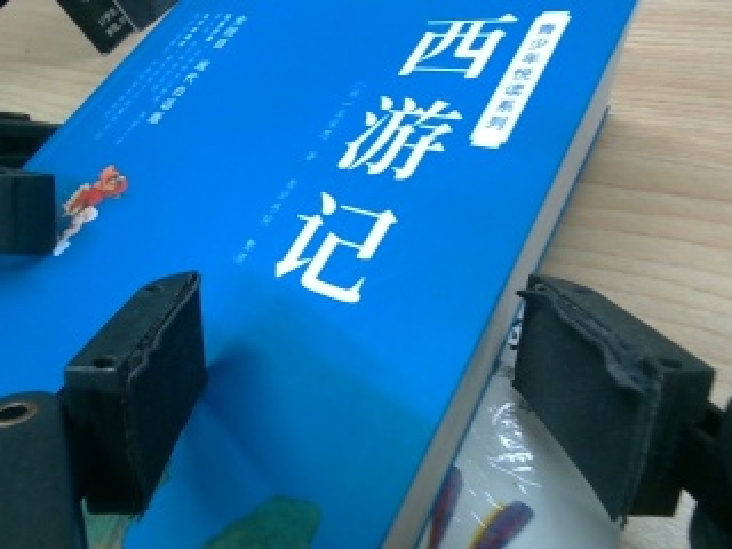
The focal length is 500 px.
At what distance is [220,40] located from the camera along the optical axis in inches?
6.73

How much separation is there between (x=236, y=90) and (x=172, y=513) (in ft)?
0.391

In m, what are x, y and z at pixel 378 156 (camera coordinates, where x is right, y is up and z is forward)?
(0.002, 0.024, 0.103)

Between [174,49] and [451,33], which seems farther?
[174,49]

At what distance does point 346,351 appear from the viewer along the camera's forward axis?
0.081 metres

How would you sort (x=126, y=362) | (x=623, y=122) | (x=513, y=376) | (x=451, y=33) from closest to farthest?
(x=126, y=362)
(x=513, y=376)
(x=451, y=33)
(x=623, y=122)

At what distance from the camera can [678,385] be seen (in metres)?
0.065

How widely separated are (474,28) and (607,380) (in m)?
0.090

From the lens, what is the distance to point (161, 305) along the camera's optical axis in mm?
74

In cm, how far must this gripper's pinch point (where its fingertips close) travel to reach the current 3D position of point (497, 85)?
6.1

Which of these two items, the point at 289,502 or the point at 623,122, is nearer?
the point at 289,502

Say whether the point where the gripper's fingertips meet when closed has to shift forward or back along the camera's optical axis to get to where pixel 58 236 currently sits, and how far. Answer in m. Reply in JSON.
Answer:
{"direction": "forward", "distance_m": 0.023}

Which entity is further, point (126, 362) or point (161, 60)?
point (161, 60)

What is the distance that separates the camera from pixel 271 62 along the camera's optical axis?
15.1 cm

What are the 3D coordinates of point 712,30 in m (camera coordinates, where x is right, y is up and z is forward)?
(0.110, 0.078, 0.169)

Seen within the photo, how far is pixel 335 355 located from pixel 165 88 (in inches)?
5.14

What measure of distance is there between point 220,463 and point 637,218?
0.125 meters

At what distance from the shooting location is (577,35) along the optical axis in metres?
0.114

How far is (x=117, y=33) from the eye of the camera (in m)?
0.298

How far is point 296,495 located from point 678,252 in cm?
11.6

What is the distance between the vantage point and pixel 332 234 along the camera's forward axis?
0.095 metres

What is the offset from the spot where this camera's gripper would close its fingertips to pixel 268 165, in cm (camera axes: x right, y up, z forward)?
(-2.1, 3.2, 0.3)

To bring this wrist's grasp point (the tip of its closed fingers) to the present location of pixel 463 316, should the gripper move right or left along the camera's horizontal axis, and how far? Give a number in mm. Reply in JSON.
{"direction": "right", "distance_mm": 17}

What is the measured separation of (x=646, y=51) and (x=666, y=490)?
0.154 meters

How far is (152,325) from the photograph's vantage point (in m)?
0.068

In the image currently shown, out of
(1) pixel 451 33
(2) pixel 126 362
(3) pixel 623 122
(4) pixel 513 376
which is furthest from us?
(3) pixel 623 122

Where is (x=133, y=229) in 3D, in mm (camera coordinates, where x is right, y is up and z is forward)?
(-58, 11, 120)
